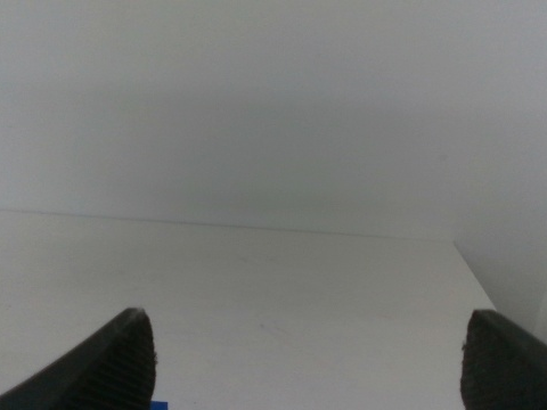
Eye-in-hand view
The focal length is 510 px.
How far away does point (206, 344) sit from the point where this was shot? 437 millimeters
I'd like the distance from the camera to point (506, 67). 589 millimeters
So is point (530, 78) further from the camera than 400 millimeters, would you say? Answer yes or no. Yes
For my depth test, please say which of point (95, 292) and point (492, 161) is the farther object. Point (492, 161)
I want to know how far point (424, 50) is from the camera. 586 millimeters
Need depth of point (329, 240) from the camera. 650 millimeters
